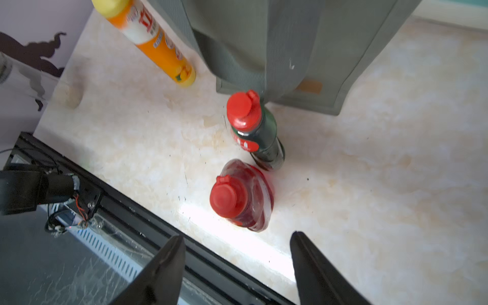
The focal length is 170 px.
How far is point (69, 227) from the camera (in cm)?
39.6
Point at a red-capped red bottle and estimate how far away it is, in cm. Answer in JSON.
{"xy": [241, 194], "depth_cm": 13.4}
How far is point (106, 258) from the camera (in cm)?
37.8
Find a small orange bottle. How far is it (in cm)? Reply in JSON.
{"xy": [127, 14], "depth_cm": 23.7}
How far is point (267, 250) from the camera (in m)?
0.303
